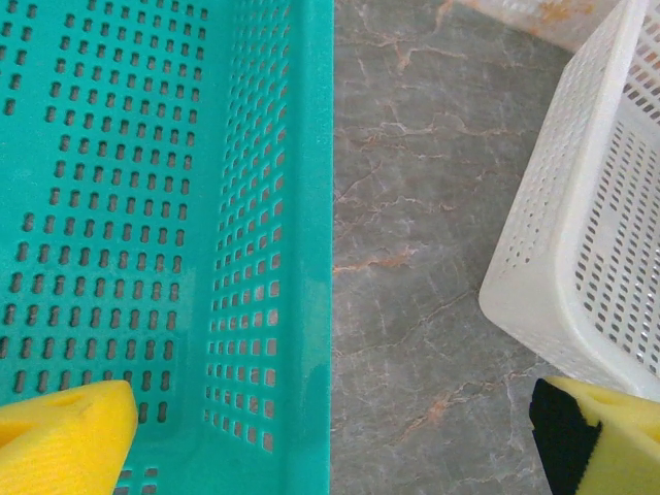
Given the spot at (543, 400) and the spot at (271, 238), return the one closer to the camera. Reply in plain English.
The spot at (543, 400), by the look of it.
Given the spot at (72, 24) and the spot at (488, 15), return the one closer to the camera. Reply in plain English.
The spot at (72, 24), by the look of it.
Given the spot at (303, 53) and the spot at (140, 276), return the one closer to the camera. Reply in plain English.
The spot at (303, 53), by the look of it.
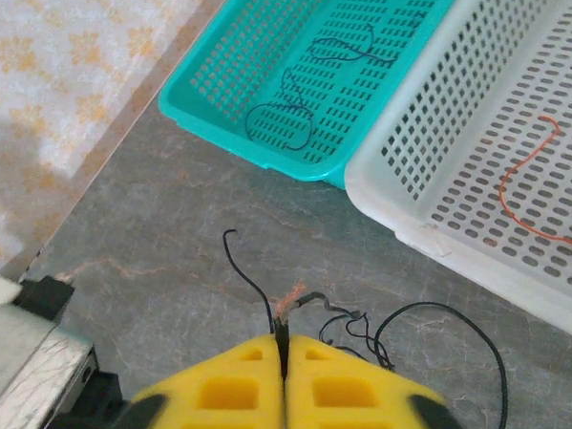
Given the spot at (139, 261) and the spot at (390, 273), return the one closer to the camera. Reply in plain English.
The spot at (390, 273), by the look of it.
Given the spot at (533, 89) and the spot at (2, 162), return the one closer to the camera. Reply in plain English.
The spot at (533, 89), by the look of it.
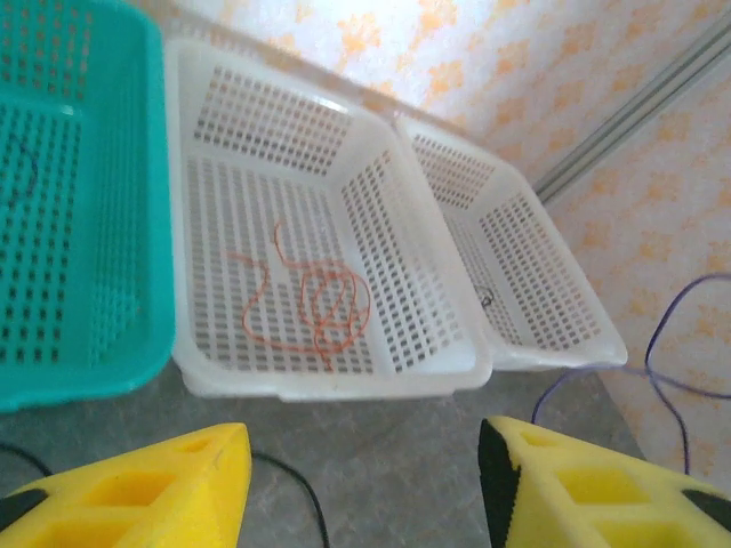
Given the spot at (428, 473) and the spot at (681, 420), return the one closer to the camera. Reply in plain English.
The spot at (428, 473), by the look of it.
